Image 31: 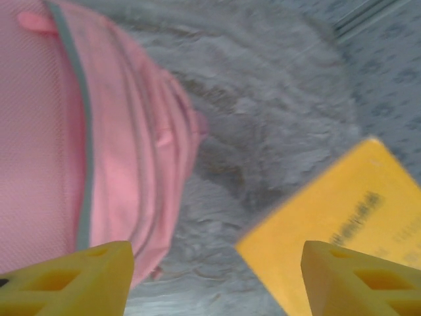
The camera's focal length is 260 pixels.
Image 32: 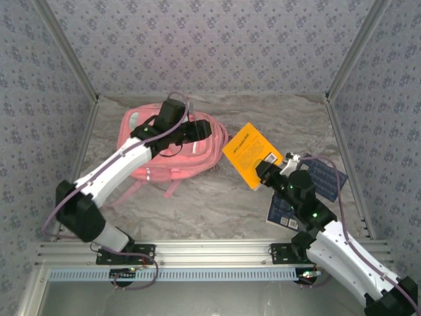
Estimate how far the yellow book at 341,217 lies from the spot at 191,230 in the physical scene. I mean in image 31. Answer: 0.20 meters or so.
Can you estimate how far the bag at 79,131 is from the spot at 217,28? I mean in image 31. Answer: The distance is about 0.34 meters.
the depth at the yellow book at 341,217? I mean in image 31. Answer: Maybe 0.20 meters.
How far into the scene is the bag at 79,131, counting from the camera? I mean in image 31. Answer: It's 0.18 meters away.
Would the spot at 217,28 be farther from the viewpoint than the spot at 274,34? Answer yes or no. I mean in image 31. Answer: no
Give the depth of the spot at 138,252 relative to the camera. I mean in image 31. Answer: 0.22 meters from the camera.
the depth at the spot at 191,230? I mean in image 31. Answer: It's roughly 0.34 meters from the lens.
